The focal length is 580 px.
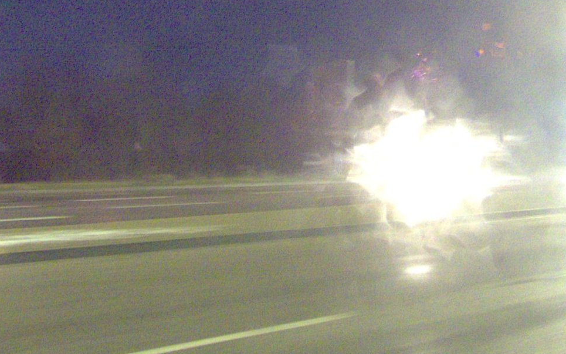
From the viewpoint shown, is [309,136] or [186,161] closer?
[186,161]

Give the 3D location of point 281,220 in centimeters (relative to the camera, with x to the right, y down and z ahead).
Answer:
(-3, 67, 936)

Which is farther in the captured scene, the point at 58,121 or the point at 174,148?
the point at 174,148

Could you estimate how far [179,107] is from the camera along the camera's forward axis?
32971 mm

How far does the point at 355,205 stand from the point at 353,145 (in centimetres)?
2882

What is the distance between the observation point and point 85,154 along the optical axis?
29.9 meters

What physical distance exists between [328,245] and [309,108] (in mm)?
31733

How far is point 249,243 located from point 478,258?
10.0 ft

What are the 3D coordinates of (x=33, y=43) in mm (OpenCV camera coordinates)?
(-15620, -8032, 34729)

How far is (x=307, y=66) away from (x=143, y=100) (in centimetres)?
998

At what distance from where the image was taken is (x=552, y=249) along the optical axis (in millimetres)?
8283

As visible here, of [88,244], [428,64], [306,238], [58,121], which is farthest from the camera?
[428,64]

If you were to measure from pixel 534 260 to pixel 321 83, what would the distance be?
86.4ft

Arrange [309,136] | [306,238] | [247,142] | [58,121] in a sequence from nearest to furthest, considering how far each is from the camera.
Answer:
[306,238] → [58,121] → [247,142] → [309,136]

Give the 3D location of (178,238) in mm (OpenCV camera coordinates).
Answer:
(-1486, 831, 8129)

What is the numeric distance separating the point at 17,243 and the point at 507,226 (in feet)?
26.1

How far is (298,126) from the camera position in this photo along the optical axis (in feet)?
123

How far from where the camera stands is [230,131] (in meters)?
34.9

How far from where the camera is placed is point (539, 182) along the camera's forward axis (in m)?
17.5

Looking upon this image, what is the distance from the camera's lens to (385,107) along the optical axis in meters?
40.8

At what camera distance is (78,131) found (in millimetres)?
30006

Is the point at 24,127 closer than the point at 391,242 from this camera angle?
No

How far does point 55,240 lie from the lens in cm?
728
